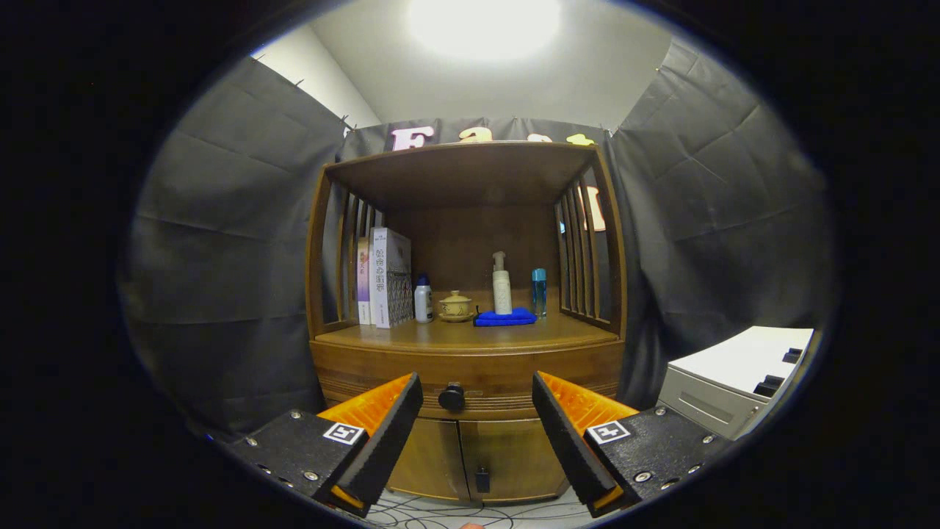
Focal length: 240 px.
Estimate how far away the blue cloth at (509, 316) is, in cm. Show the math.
Real size ≈ 13.4 cm
Edges: (474, 319), (534, 314)
Apparent size = √((534 - 474)² + (319 - 314)²) = 60 px
Depth = focal length · real size / apparent size = 240 · 13.4 / 60 = 53.6 cm
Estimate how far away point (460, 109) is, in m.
1.80
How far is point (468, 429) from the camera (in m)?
0.30
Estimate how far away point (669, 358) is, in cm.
85.1
